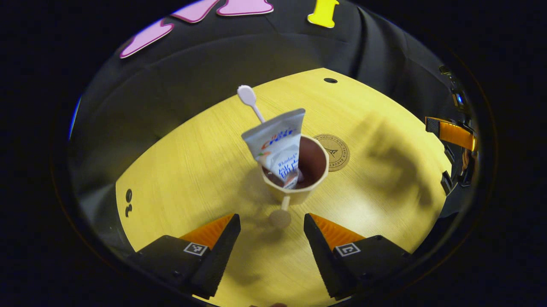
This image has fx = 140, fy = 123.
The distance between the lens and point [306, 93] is 37 centimetres.
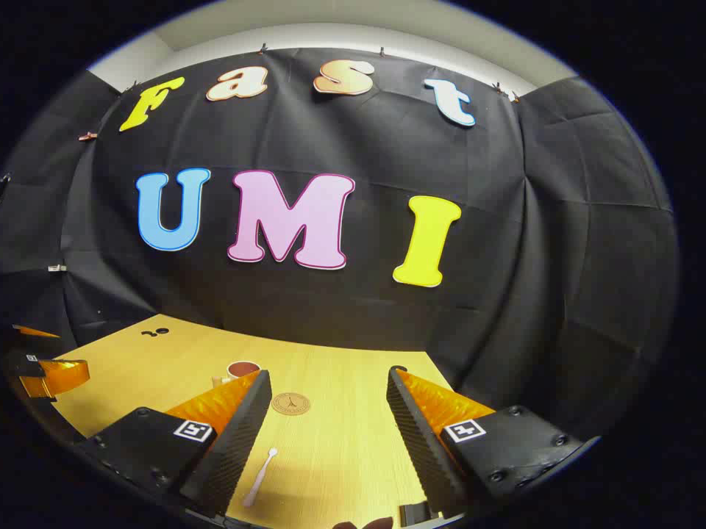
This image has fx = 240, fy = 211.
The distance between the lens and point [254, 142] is 58 centimetres.
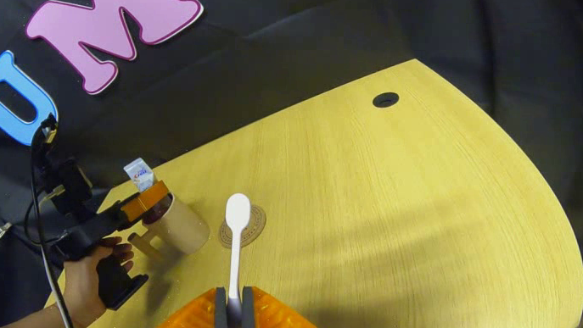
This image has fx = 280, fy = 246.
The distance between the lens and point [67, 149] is 63 centimetres.
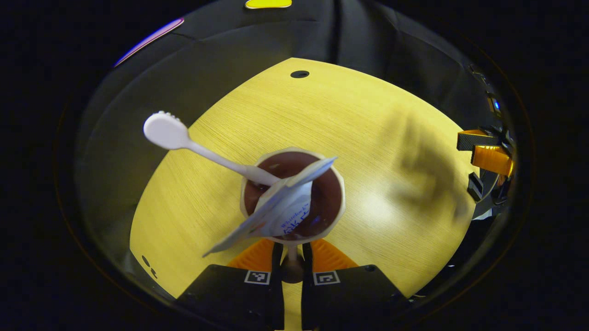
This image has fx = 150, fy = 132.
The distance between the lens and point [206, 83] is 24 centimetres.
